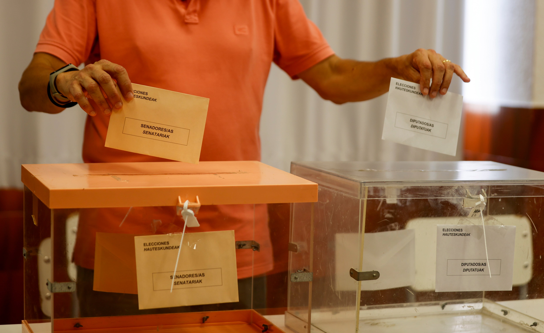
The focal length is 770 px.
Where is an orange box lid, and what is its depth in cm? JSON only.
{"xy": [162, 184], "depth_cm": 125.6}
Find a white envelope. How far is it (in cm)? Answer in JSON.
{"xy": [377, 259], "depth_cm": 139.0}
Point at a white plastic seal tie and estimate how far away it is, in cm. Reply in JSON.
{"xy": [187, 223], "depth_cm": 124.9}
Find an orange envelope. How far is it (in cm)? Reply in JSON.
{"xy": [160, 124], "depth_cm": 135.9}
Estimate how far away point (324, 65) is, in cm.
202.6
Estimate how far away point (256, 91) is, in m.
1.922
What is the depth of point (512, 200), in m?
1.492
